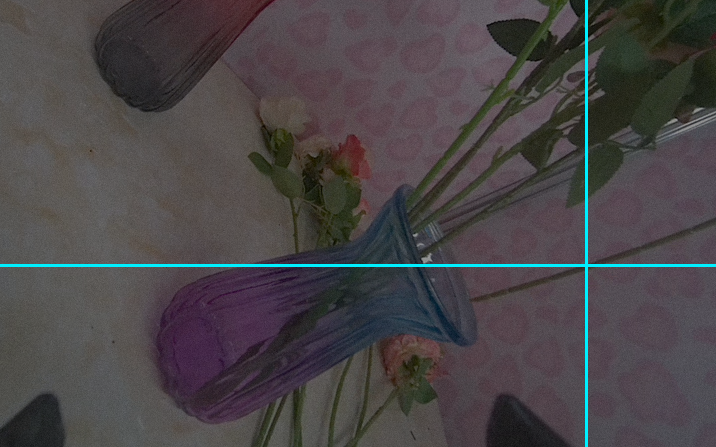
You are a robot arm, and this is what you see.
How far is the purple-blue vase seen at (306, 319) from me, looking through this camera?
Roughly 12.4 inches.
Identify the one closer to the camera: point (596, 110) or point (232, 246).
It's point (596, 110).
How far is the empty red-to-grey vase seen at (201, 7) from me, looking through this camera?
Approximately 14.2 inches.
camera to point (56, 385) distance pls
About 10.3 inches.
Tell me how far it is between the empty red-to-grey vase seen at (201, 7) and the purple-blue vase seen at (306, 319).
Straight line: 10.3 inches.
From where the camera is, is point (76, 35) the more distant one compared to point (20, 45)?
Yep
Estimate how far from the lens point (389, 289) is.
About 11.3 inches.
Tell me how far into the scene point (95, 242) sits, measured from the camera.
Close to 12.6 inches.
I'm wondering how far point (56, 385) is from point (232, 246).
Estimated: 9.4 inches.
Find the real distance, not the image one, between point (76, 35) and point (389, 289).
About 14.1 inches, straight-line.
